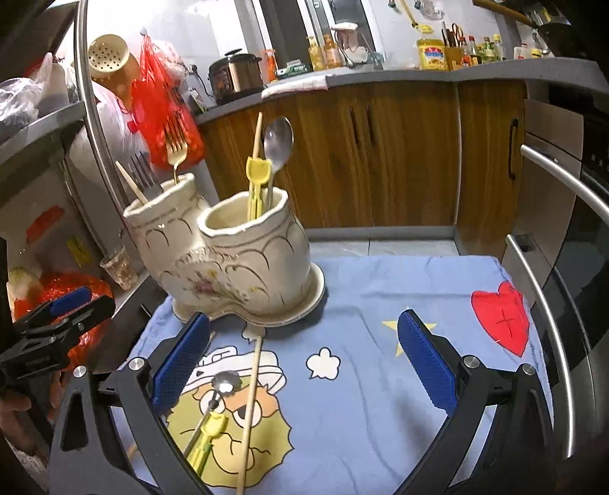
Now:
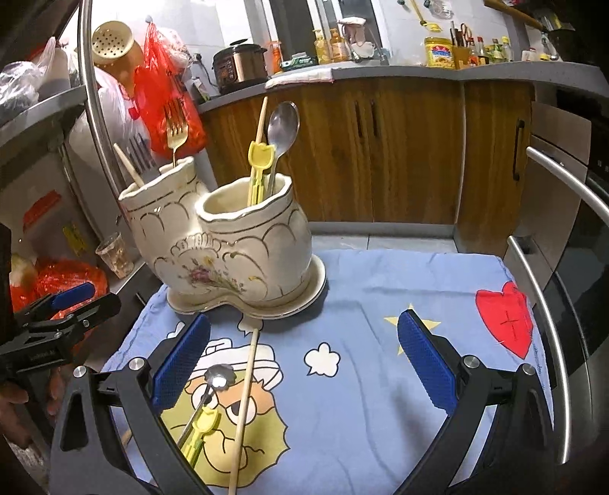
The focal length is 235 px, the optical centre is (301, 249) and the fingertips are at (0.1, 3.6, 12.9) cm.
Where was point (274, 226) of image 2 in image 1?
[273, 239]
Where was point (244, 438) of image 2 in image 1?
[251, 440]
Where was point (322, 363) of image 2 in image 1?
[324, 367]
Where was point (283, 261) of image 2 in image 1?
[283, 272]
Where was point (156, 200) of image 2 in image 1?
[160, 217]
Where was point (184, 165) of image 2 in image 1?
[185, 182]
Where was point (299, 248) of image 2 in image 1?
[297, 258]
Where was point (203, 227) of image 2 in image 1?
[205, 241]
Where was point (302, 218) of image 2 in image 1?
[299, 230]
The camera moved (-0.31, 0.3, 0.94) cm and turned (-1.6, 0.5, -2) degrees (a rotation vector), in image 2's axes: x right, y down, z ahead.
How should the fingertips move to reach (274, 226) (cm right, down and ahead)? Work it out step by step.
In image 1: (273, 239)
Lens distortion: small
Corrected for the turn = (273, 239) rotated by (1.6, -0.5, 2) degrees = (271, 231)
Disparity in y = 231 - 226 = 5 px, too small to triangulate
Estimated depth ≈ 16.4 cm
Right of the camera = (x - centre x) · depth / focal length = (274 - 301) · 16.4 / 235 = -1.9 cm
Down from the camera = (y - centre y) · depth / focal length = (226 - 249) · 16.4 / 235 = -1.6 cm
From the fingertips = (right, down, depth) - fingertips = (-1.9, -1.6, 16.4) - (0.1, 3.6, 12.9) = (-2.0, -5.2, 3.5) cm
If I closed now, would that point be between the fingertips? no
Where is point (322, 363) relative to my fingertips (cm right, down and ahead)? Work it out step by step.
In image 1: (324, 367)
Lens distortion: small
Corrected for the turn = (324, 367) rotated by (1.6, -0.5, 2) degrees = (318, 359)
Disparity in x = 318 - 322 = -4 px, too small to triangulate
Estimated depth ≈ 17.5 cm
Right of the camera ≈ 1.8 cm
Down from the camera ≈ 9.3 cm
From the fingertips = (right, down, depth) - fingertips = (1.8, 9.3, 17.5) - (0.1, 3.6, 12.9) = (1.7, 5.7, 4.6) cm
If I closed now, would that point be between the fingertips? no
